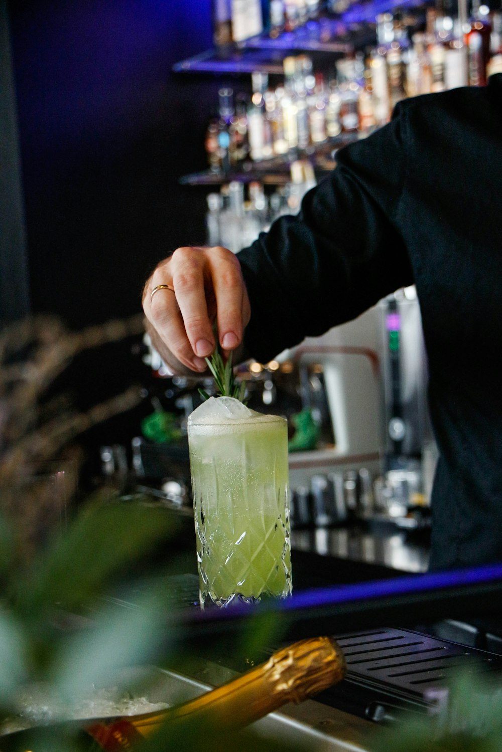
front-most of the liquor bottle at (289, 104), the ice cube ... The ice cube.
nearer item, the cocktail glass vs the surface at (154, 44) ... The cocktail glass.
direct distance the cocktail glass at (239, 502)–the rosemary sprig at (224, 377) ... 0.4 feet.
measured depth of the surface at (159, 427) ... 10.6 feet.
